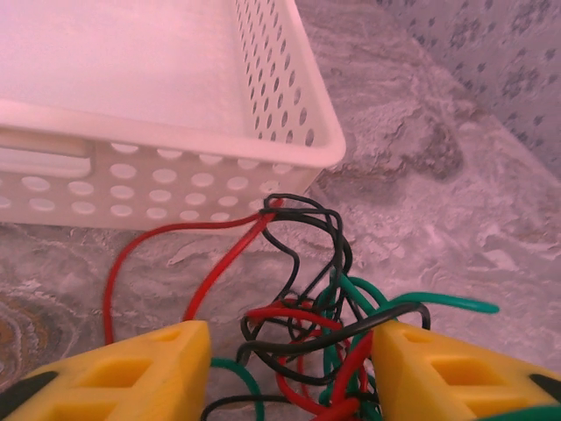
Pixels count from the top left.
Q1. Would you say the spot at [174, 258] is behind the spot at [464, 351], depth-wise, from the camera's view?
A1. Yep

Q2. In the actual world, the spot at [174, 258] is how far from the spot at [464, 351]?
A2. 0.137 m

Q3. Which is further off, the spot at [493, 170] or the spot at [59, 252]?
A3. The spot at [493, 170]

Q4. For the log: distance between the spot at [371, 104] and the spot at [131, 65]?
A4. 0.221 m

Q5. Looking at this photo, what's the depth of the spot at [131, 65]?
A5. 0.234 m

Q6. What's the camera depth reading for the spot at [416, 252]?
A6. 0.246 m

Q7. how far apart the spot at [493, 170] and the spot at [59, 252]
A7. 0.394 m

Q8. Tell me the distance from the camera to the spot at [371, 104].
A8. 0.343 m

